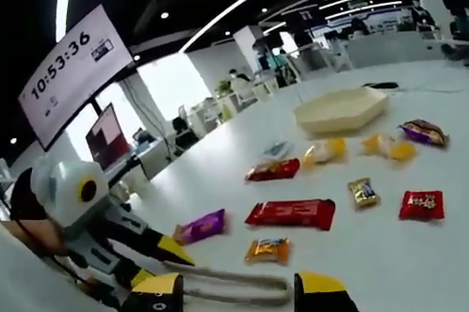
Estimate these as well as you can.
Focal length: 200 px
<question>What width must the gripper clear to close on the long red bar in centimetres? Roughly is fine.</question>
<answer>About 3 centimetres</answer>
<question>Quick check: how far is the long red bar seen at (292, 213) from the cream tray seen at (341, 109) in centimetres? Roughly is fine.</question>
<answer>About 32 centimetres</answer>
